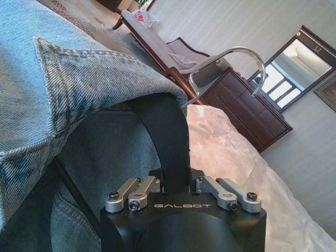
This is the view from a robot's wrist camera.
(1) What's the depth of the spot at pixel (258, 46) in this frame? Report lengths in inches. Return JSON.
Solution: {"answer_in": 118.9}
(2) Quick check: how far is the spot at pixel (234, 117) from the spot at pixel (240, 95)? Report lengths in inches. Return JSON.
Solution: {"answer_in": 12.1}
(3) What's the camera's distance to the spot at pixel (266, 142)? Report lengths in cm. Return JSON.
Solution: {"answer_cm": 263.7}
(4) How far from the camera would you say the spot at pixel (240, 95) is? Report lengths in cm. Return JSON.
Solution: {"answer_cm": 277.3}
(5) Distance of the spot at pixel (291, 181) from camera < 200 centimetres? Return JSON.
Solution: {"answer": false}
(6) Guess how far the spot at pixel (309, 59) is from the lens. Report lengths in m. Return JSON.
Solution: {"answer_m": 2.710}
